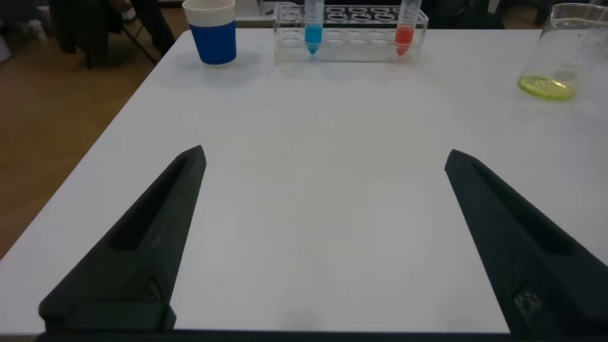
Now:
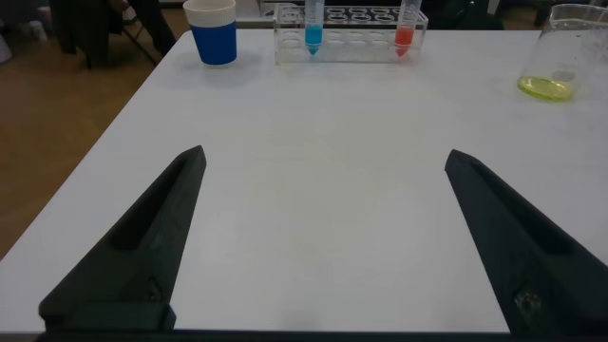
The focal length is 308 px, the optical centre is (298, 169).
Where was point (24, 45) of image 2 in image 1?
[23, 44]
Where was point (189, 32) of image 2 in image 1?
[188, 32]
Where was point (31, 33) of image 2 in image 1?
[30, 33]
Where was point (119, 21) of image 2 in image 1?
[118, 20]
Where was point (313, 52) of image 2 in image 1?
[312, 52]
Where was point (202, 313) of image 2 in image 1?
[202, 314]
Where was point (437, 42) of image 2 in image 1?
[438, 41]
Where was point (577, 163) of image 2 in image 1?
[577, 163]
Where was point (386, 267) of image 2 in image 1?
[386, 267]
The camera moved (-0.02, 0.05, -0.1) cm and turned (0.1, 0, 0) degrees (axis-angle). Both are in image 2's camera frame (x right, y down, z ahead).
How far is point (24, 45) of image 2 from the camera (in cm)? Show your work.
Match in image 1: (23, 44)
Lens distortion: small
Corrected for the turn = (23, 44) rotated by (-0.1, 0, 0) degrees = (23, 45)
Disparity in x = 23 - 24 = -1 px, too small to triangulate
Estimated depth ≈ 238.8 cm
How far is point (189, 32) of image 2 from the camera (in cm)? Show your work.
Match in image 1: (188, 32)
Lens distortion: small
Corrected for the turn = (188, 32) rotated by (-0.1, 0, 0) degrees = (188, 33)
Disparity in x = 188 - 189 = -1 px, too small to triangulate
Estimated depth ≈ 60.7 cm
